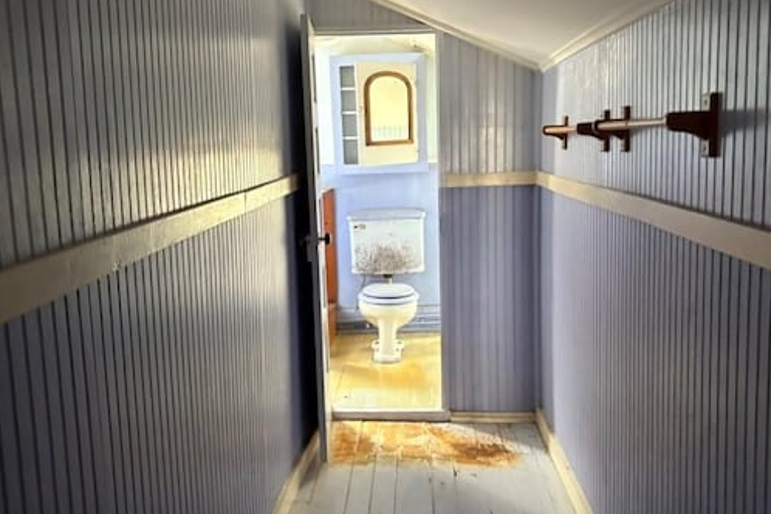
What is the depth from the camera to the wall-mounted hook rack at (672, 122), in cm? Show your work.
Opposite edges: (595, 124), (722, 124)
True size across the view ≈ 24.1 cm
Size in the image = 722 − 595 = 127 px
Focal length ≈ 760 px
Distance from the camera = focal length × true size ÷ size in the image = 760 × 24.1 ÷ 127 = 144.2 cm
